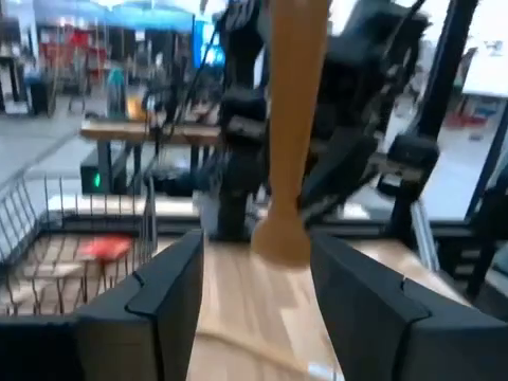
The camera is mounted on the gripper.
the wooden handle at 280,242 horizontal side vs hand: right
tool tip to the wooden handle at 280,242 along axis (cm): 11.5
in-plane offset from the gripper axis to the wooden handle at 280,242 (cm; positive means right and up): 2.6, -5.8
